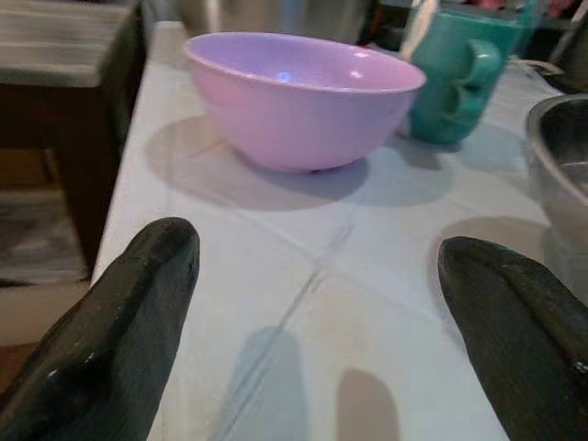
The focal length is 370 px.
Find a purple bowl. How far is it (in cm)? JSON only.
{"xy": [303, 96], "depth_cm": 17.1}
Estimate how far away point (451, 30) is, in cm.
25.2
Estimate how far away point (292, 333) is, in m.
0.143
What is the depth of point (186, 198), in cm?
20.3
